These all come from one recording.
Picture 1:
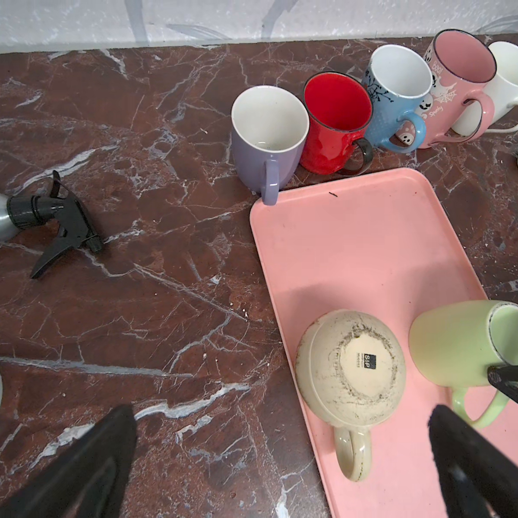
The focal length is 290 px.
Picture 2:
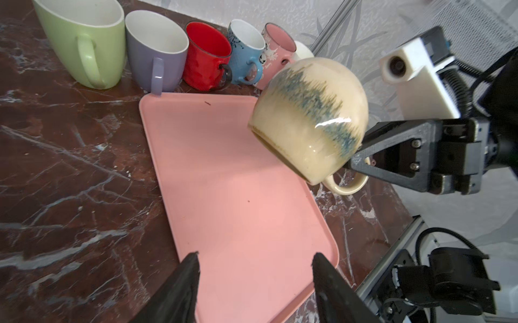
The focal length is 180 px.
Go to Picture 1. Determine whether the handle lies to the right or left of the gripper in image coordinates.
Right.
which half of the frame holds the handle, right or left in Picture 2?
Left.
